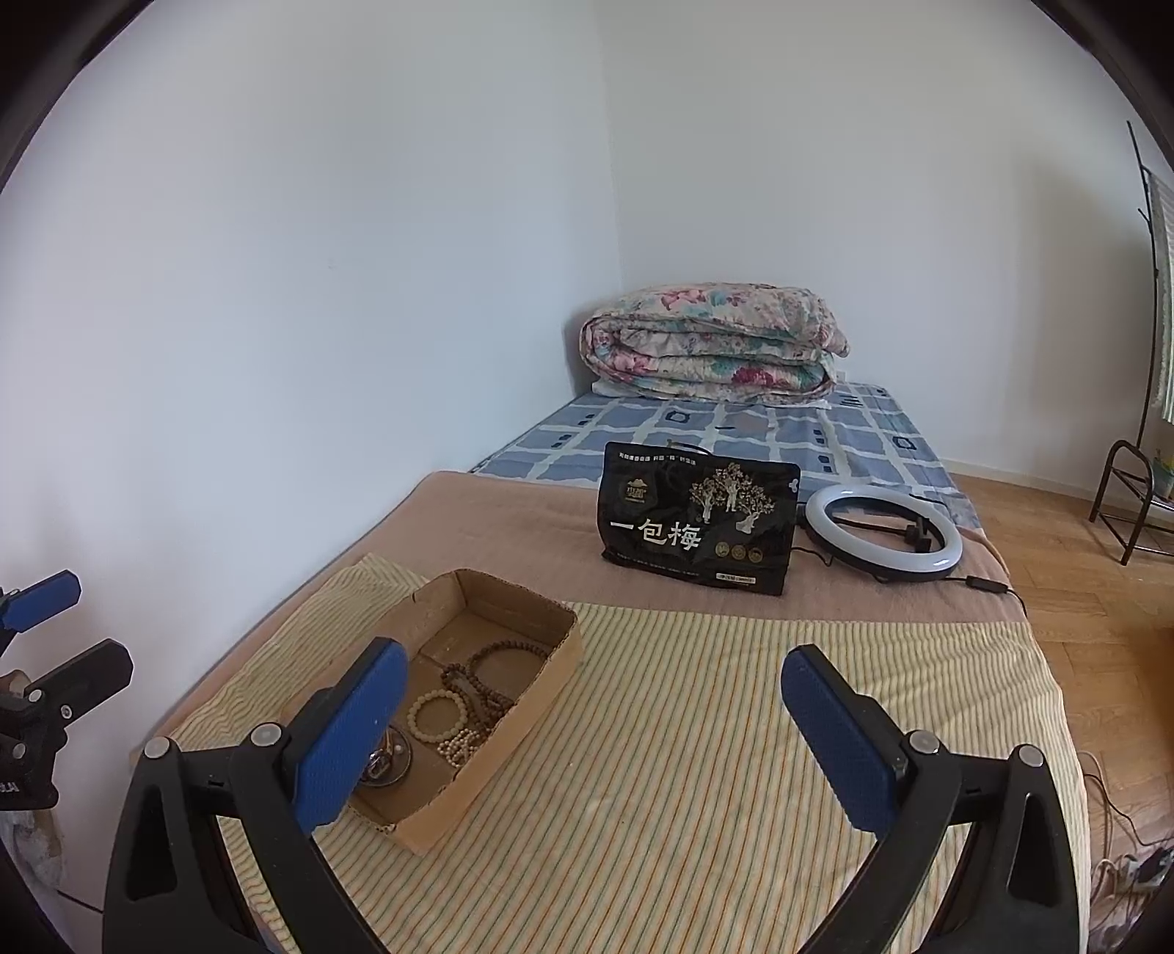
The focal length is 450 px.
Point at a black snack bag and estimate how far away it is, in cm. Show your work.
Pixel: (698, 518)
Endpoints: (687, 580), (704, 454)
Span in the image = sqrt((704 - 687)^2 + (580 - 454)^2) = 127 px
Actual span ≈ 14.9 cm
Depth = focal length * actual span / span in the image = 450 * 14.9 / 127 = 52.8 cm
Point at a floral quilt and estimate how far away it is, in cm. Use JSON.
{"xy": [715, 343], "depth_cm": 112.6}
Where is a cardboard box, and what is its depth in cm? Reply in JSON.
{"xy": [467, 610], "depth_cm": 49.0}
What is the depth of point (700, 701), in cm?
37.2
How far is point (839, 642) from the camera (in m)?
0.40
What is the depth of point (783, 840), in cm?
24.1
